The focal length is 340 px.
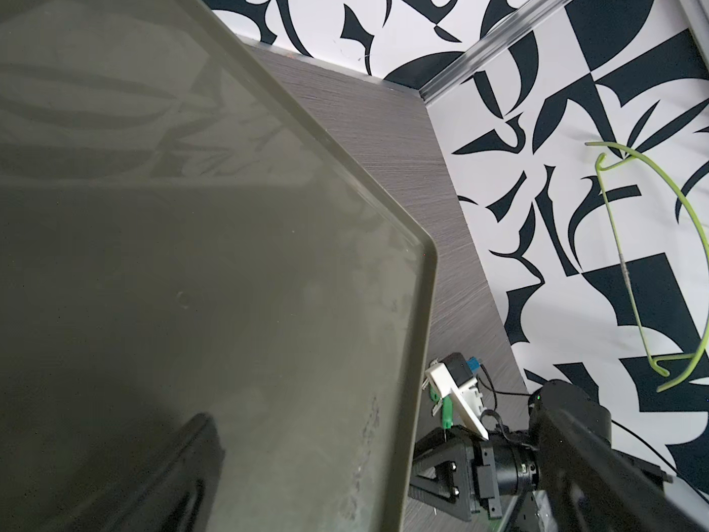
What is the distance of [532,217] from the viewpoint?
2.290 feet

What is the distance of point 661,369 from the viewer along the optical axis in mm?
595

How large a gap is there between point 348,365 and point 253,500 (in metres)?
0.054

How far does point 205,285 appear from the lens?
11.6cm

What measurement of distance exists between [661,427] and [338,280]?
31.24 inches

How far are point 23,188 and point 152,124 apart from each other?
0.040 meters

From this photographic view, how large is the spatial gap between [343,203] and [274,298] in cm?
5.9

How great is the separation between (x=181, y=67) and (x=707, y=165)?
73.8cm

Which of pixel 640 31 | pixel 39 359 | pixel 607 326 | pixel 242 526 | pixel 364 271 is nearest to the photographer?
pixel 39 359

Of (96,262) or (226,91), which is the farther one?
(226,91)

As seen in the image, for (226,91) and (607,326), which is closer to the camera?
(226,91)

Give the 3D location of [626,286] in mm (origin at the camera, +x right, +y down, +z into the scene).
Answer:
(509, 35, 609)

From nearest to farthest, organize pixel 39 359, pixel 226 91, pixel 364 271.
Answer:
pixel 39 359, pixel 226 91, pixel 364 271

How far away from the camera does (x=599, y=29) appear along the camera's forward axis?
0.555 metres

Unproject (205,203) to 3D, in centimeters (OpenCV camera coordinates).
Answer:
(-5.2, -2.1, 12.2)

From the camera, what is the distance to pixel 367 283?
167mm

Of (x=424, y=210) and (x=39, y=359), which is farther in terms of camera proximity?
(x=424, y=210)

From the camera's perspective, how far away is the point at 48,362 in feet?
0.287

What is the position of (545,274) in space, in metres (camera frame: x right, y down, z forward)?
(0.408, 0.015, 0.704)

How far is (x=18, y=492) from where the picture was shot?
0.265ft

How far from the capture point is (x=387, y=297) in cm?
17.3

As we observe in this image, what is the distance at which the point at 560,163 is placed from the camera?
0.642 meters

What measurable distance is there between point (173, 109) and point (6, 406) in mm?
91
